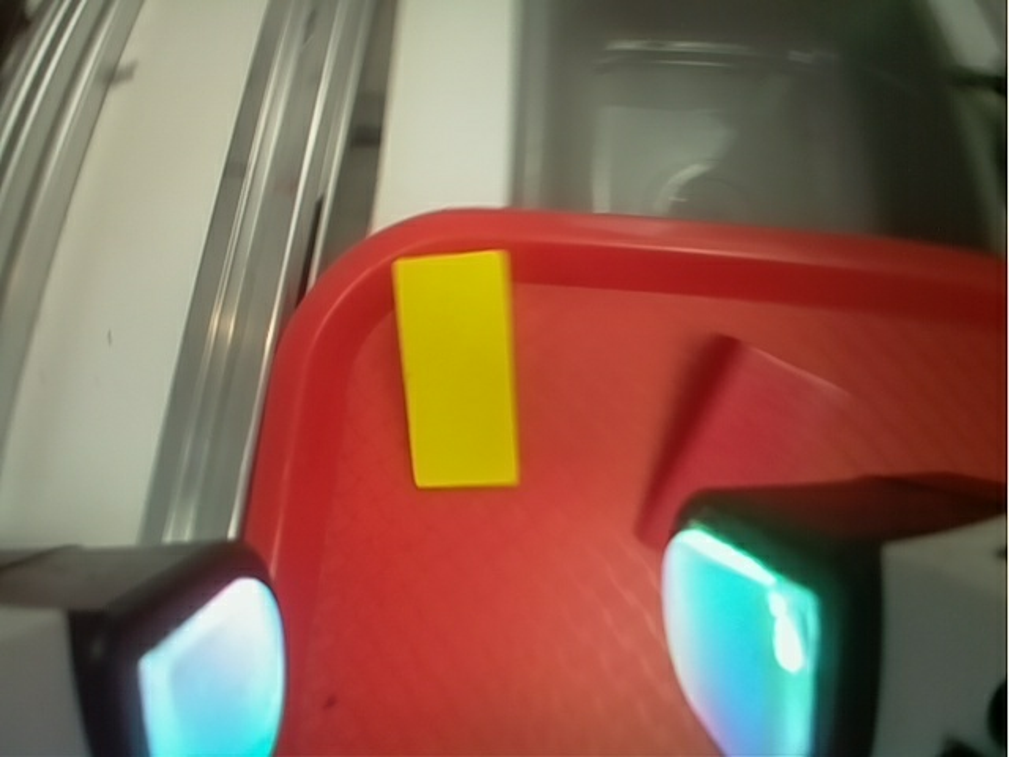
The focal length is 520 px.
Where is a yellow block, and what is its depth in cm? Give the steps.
Location: (459, 366)
Edge pixels: (450, 254), (465, 486)
Size in the image = √((465 - 450)² + (486 - 254)²) = 232 px
Actual size ≈ 6.4 cm
Distance from the camera = focal length × actual size / size in the image = 520 × 6.4 / 232 = 14.3 cm
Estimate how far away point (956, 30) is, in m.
0.178
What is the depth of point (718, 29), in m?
0.187
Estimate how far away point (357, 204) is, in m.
0.169
